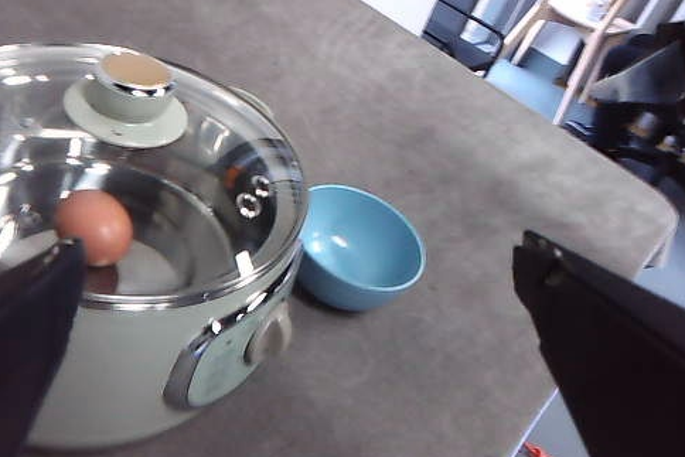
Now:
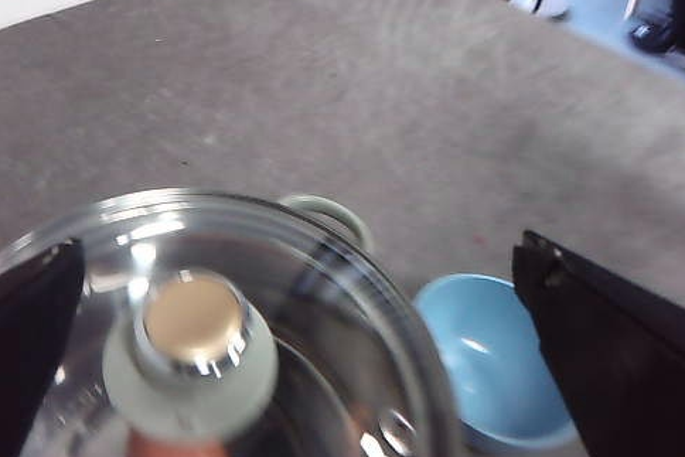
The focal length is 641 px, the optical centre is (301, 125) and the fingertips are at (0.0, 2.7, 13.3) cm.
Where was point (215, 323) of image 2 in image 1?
[151, 76]
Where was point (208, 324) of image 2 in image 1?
[145, 76]
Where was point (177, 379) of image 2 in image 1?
[117, 101]
